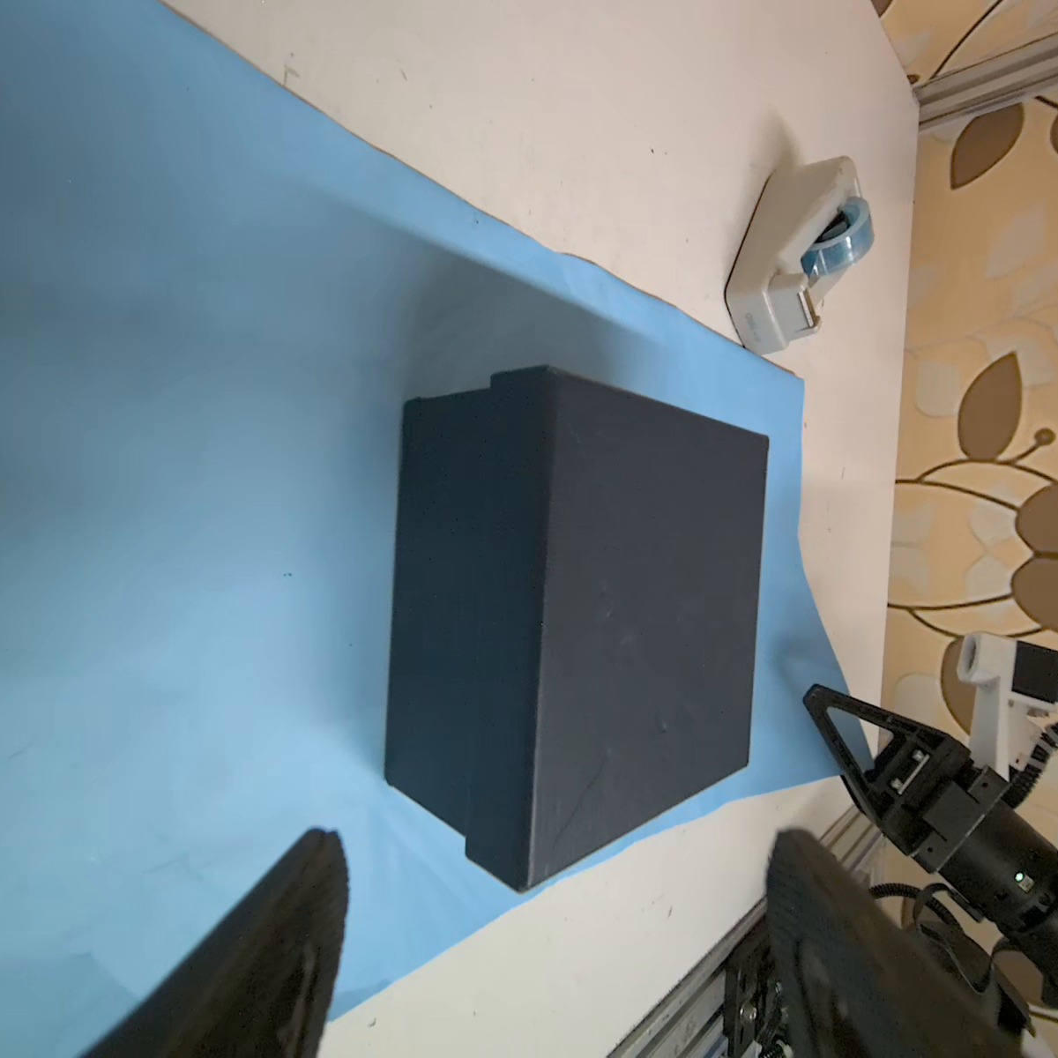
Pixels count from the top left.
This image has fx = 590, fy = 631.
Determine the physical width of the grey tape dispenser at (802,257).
66 mm
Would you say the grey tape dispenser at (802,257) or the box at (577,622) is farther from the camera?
the grey tape dispenser
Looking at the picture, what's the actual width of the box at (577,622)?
144 mm
